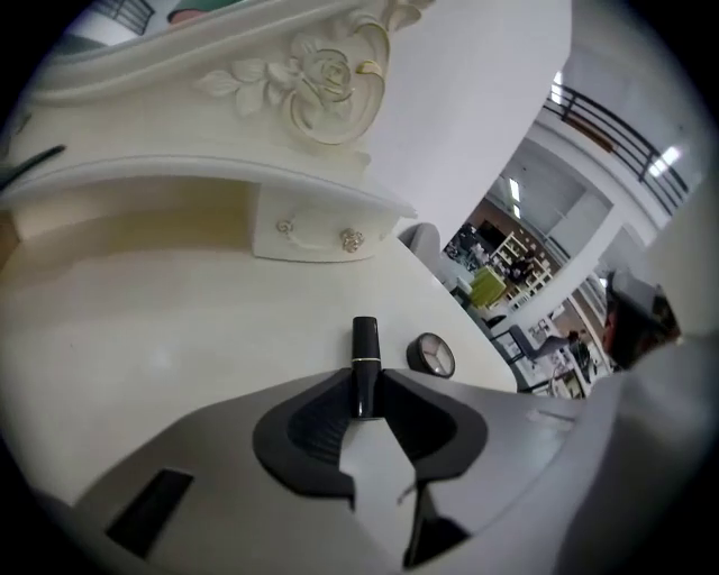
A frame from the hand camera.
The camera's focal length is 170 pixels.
farther target (the spot at pixel (x=384, y=302), the small drawer at pixel (x=320, y=234)) - The spot at pixel (x=384, y=302)
measured depth of the spot at pixel (x=325, y=282) - 16.7 cm
estimated depth of the black lipstick at pixel (x=365, y=348) - 10.9 cm
depth of the spot at pixel (x=335, y=299) - 15.8 cm
